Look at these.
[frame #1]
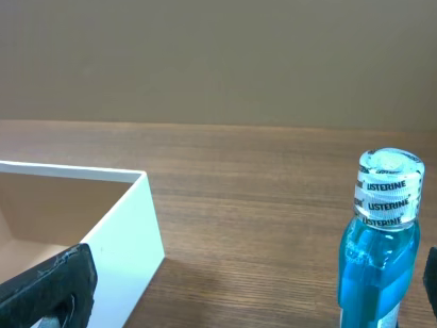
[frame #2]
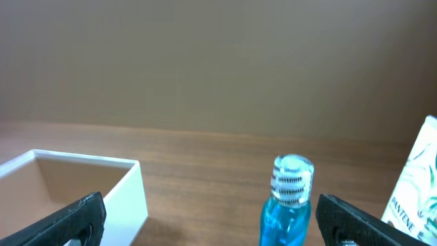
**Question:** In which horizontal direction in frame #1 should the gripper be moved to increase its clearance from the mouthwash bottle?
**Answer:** left

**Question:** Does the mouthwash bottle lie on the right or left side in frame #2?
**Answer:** right

